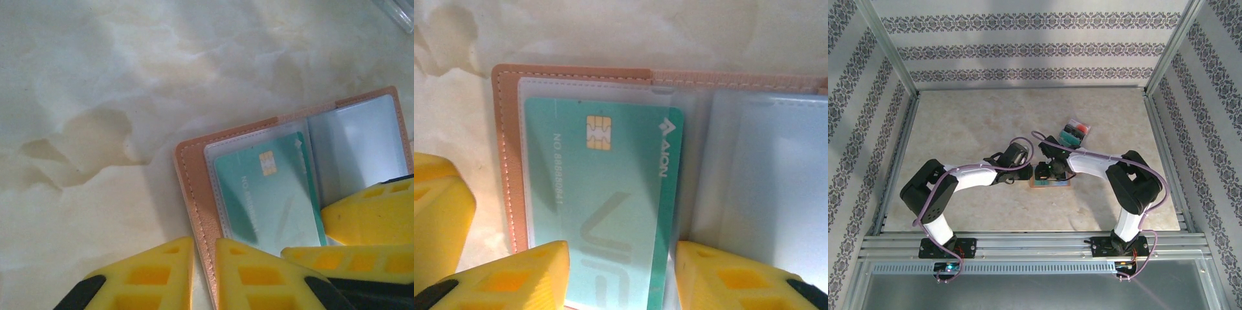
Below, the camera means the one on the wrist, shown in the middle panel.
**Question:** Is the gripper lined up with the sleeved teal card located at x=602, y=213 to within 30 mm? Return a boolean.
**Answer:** True

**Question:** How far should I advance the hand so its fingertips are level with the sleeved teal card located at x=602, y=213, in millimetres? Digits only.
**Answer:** 6

